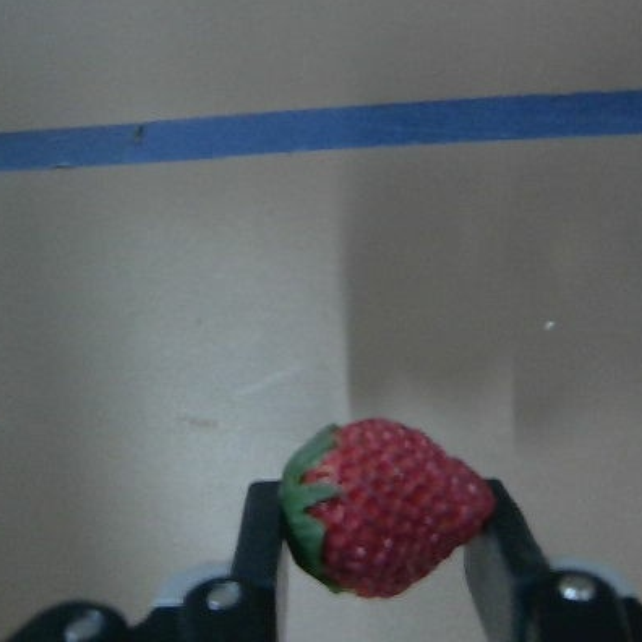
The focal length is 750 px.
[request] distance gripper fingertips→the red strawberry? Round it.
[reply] 3 cm.
